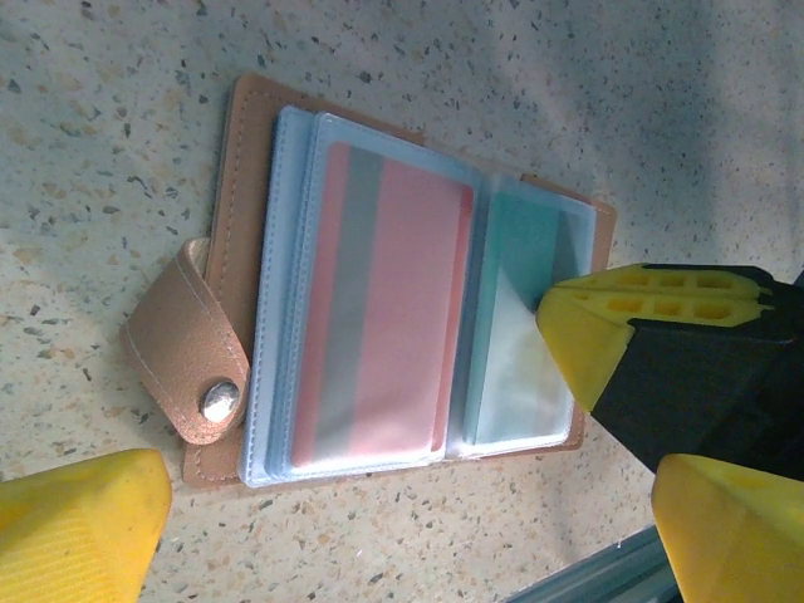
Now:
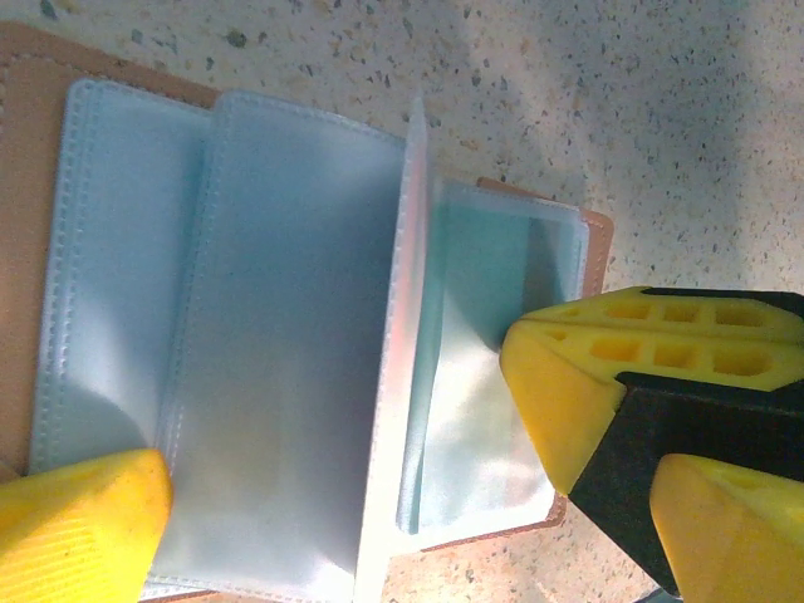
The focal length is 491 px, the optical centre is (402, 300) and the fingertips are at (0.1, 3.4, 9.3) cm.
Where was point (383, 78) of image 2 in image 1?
[455, 103]
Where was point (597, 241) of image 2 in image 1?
[603, 228]
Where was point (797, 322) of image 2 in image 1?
[752, 285]
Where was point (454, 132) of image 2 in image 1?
[501, 142]
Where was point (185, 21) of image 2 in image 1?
[336, 67]
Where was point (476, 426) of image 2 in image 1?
[516, 367]
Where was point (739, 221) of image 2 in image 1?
[714, 217]
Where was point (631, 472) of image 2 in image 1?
[637, 389]
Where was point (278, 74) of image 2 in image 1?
[389, 101]
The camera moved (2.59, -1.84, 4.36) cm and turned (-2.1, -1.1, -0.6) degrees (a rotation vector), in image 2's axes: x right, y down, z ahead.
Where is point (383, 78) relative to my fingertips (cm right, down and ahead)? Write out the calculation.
Match in image 1: (455, 103)
Lens distortion: small
Corrected for the turn = (455, 103) rotated by (2.1, 1.1, 0.6) degrees = (468, 82)
Shift in x = 468 - 383 = 85 px
Pixels from centre = 468 - 402 = 66 px
Depth = (focal length × move right - pixels from centre × move ahead) / shift = (491 × 2.59 - 66 × 4.36) / 85 = (1271.69 - 287.76) / 85 = 983.93 / 85 = 11.6 cm
Right of the camera = (x - centre x) × depth / focal length = (383 - 402) × 11.6 / 491 = -0.4 cm
Down from the camera = (y - centre y) × depth / focal length = (78 - 300) × 11.6 / 491 = -5.2 cm
Offset = (right, down, depth) - fingertips = (-0.4, -5.2, 11.6) - (0.1, 3.4, 9.3) = (-0.5, -8.6, 2.3) cm
Is that point where the fingertips would close? no
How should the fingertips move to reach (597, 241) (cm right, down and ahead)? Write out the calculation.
Match in image 1: (603, 228)
Lens distortion: small
Corrected for the turn = (603, 228) rotated by (2.1, 1.1, 0.6) degrees = (616, 211)
Shift in y = 211 - 241 = -30 px
Pixels from centre = 211 - 300 = -89 px
Depth = (focal length × move down - pixels from centre × move ahead) / shift = (491 × (-1.84) - (-89) × 4.36) / (-30) = (-903.44 - (-388.04)) / (-30) = -515.4 / (-30) = 17.2 cm
Right of the camera = (x - centre x) × depth / focal length = (597 - 402) × 17.2 / 491 = 6.8 cm
Down from the camera = (y - centre y) × depth / focal length = (241 - 300) × 17.2 / 491 = -2.1 cm
Offset = (right, down, depth) - fingertips = (6.8, -2.1, 17.2) - (0.1, 3.4, 9.3) = (6.7, -5.5, 7.9) cm
Is that point where the fingertips would close? no
